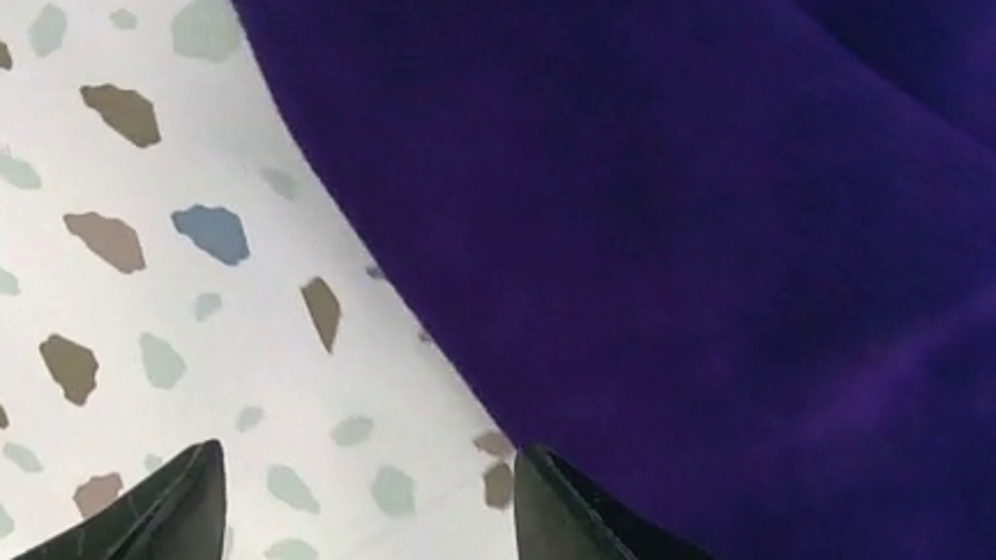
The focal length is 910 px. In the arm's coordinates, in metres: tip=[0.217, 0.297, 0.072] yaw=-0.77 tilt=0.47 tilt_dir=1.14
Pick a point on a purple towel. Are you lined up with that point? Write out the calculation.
Purple towel: at (722, 171)
Going straight down, the gripper lands at: (417, 317)
Gap right in the image ≈ 0.057 m
Gap up in the image ≈ 0.042 m
Image right, in the arm's axes = (cos(yaw), sin(yaw)) = (cos(-0.77), sin(-0.77)) = (0.718, -0.696)
Image up, in the arm's axes = (-sin(yaw), cos(yaw)) = (0.696, 0.718)
Move = gap right × image right + gap up × image up = 0.057 × (0.718, -0.696) + 0.042 × (0.696, 0.718) = (0.070, -0.010) m
Target = tip + move = (0.217, 0.297) + (0.070, -0.010) = (0.287, 0.287) m
Distance to move = √(0.070² + (-0.010)²) = 0.071 m
Lined up (within 0.02 m)? 0.071 ≥ 0.02, so no
